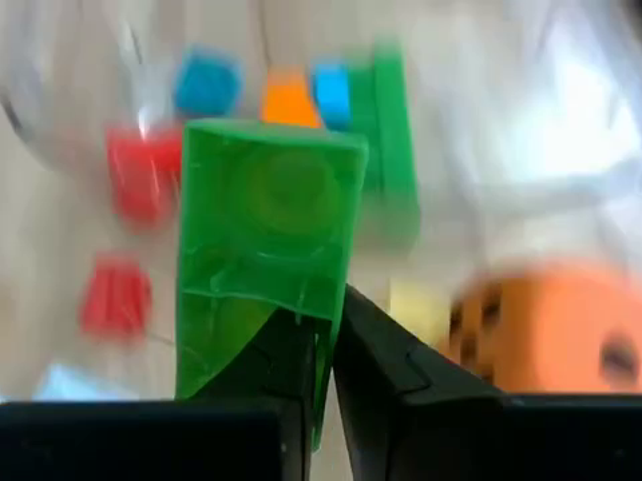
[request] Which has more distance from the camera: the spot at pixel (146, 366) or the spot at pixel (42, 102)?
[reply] The spot at pixel (42, 102).
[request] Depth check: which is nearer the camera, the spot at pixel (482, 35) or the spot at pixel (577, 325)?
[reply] The spot at pixel (577, 325).
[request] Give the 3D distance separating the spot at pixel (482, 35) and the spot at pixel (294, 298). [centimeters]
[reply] 35.4 centimetres.
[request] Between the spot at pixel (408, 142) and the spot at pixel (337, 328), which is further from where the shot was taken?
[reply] The spot at pixel (408, 142).
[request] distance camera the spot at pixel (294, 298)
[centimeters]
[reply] 8.2 centimetres.
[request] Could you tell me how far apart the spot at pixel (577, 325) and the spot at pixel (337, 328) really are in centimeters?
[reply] 13.6 centimetres.
